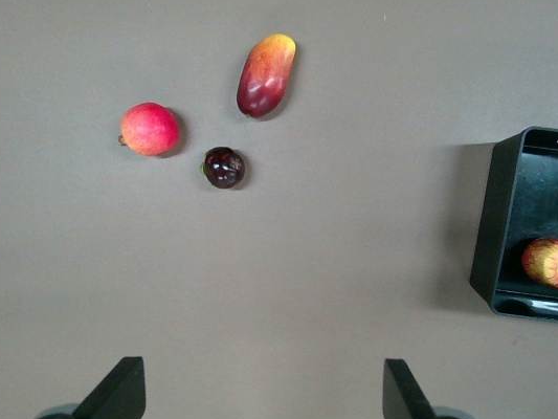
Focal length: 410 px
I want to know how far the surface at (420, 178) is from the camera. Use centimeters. 60.4cm
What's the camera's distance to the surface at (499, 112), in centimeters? 58.6cm
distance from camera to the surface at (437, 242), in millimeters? 610mm
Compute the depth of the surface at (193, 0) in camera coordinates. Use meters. 0.617m
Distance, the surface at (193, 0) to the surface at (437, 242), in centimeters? 51.6cm
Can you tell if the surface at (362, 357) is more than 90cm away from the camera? nope
